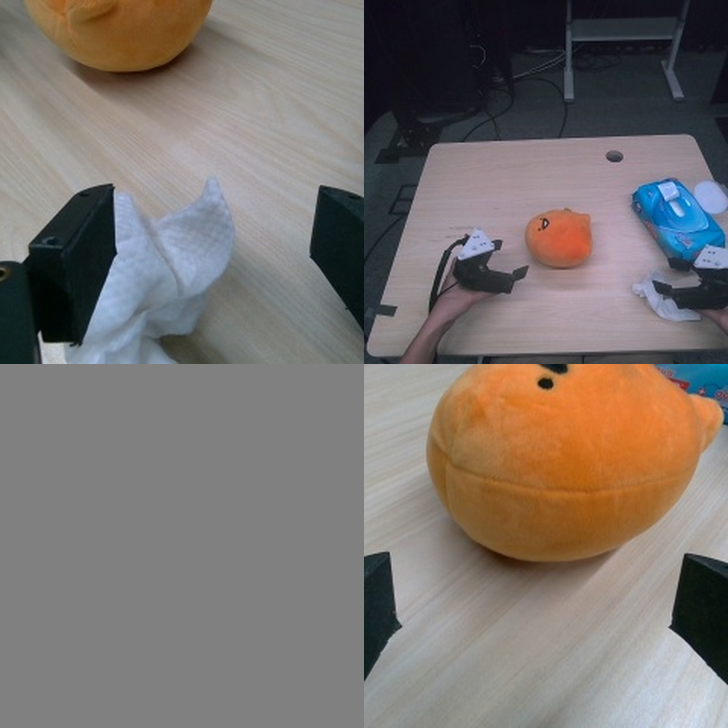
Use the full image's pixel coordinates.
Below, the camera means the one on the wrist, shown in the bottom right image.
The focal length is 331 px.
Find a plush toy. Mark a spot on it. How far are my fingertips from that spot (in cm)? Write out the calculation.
Where the fingertips would meet: at (533, 567), depth: about 11.4 cm
Plush toy: at (563, 461), depth: about 11.9 cm
Forward = object depth - fingertip depth = 11.9 - 11.4 = 0.5 cm
Right of the fingertips: about 1.1 cm
Down from the fingertips: about -3.8 cm
Distance = sqrt(forward^2 + right^2 + down^2) = sqrt(0.5^2 + 1.1^2 + (-3.8)^2) = 4.0 cm
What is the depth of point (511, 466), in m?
0.120
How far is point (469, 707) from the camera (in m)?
0.141
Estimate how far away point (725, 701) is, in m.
0.152
